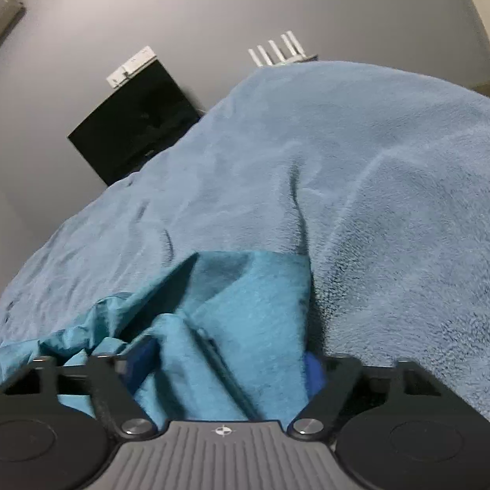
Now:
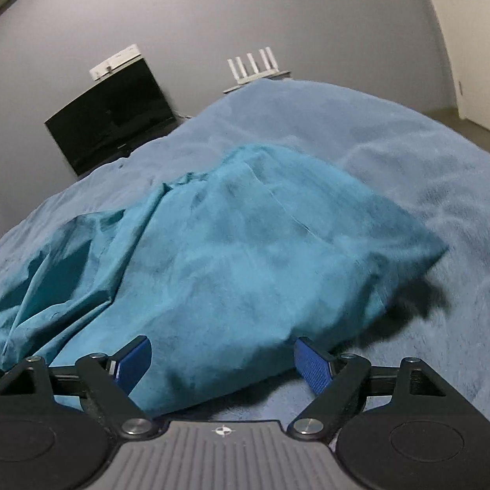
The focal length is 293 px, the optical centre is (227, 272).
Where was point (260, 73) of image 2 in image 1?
[286, 60]
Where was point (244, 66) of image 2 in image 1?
[268, 54]
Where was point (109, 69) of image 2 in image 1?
[127, 74]
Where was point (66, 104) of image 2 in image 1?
[89, 115]
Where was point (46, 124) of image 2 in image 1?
[69, 138]
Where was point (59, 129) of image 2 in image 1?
[84, 142]
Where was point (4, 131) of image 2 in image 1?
[31, 149]
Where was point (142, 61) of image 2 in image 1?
[157, 63]
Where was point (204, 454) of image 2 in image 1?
on the gripper
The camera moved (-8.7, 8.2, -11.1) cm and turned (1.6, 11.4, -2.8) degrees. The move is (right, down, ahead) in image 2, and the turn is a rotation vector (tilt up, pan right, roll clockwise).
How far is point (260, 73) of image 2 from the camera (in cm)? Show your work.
Same point in image 1: (286, 60)
Lens distortion: too large to triangulate
Estimated depth ≈ 163.2 cm
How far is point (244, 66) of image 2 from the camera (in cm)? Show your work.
Same point in image 1: (268, 54)
Lens distortion: too large to triangulate
Estimated depth ≈ 160.2 cm
